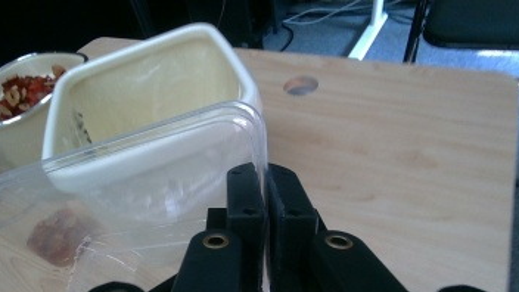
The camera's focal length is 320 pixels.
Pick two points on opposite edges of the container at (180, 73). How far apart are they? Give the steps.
Actual span ≈ 16.5 cm
Opposite edges: (52, 105), (242, 65)
Apparent span = √((242 − 52)² + (105 − 65)²) = 194 px
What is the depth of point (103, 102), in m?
0.324
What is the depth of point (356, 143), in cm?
36.4
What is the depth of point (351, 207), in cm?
31.0
